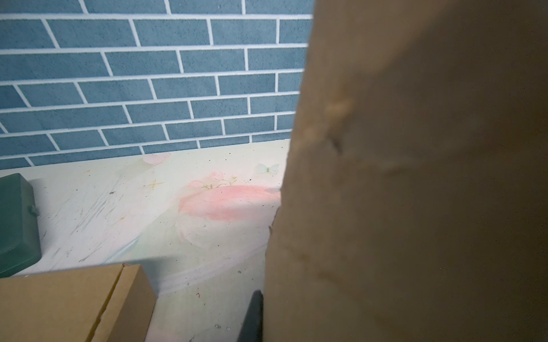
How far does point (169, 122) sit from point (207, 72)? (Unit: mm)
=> about 132 millimeters
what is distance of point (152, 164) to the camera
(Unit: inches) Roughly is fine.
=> about 15 inches
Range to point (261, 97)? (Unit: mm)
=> about 432 millimeters
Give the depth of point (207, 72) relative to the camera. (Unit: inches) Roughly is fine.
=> about 15 inches
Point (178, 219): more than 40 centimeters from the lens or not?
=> no
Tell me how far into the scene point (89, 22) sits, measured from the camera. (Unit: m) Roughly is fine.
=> about 0.31 meters
